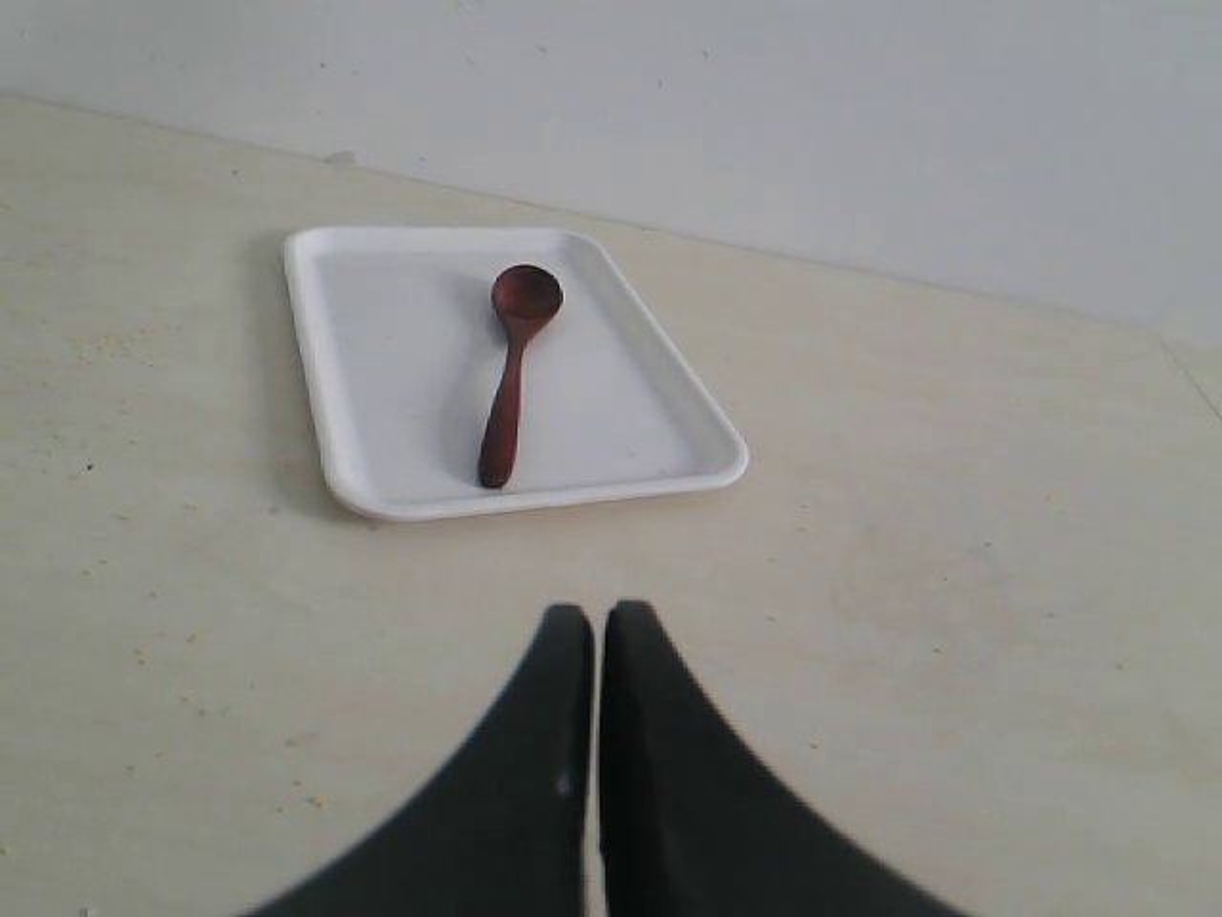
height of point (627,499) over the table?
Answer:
It's 0.0 inches up.
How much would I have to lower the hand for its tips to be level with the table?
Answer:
The drop is 6.9 inches.
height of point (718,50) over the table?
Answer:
It's 5.1 inches up.
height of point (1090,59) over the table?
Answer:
Its height is 6.6 inches.
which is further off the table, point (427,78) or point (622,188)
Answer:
It's point (427,78).
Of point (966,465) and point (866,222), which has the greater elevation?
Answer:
It's point (866,222).
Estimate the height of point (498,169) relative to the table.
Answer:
It's 0.8 inches up.
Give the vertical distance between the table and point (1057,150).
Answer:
Its height is 4.4 inches.
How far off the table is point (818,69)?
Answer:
Its height is 5.1 inches.
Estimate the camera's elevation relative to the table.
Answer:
It's 10.6 inches up.
